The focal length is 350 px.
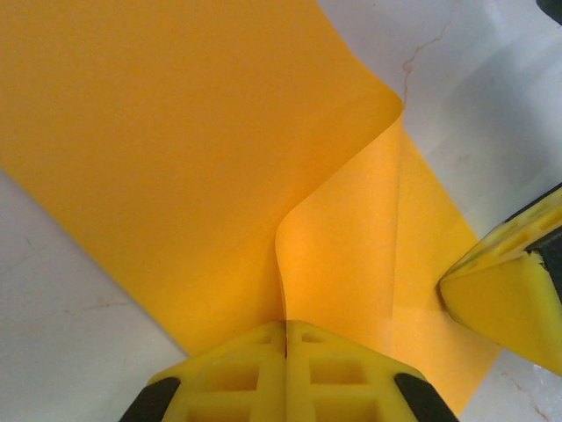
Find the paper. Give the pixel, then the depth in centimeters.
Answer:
[176, 149], 9.2 centimeters

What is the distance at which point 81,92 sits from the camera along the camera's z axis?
3.33 inches

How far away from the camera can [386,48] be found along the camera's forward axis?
120 millimetres

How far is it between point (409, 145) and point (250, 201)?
61mm

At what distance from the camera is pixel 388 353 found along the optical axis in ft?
0.366

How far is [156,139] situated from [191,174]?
0.013 m

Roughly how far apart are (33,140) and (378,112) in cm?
10.0

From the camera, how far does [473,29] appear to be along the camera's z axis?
136mm

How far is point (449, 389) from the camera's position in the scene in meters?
0.121

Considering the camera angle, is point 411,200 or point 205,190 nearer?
point 205,190

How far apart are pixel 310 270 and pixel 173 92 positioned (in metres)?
0.063

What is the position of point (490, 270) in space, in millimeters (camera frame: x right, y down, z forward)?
(60, 17, 98)

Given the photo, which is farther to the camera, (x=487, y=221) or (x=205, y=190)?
(x=487, y=221)

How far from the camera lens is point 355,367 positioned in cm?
7.0

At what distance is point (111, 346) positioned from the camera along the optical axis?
84 mm

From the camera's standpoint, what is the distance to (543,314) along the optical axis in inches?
3.44

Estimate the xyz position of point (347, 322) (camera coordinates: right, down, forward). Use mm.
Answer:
(20, 34, 105)

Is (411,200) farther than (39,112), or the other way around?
(411,200)
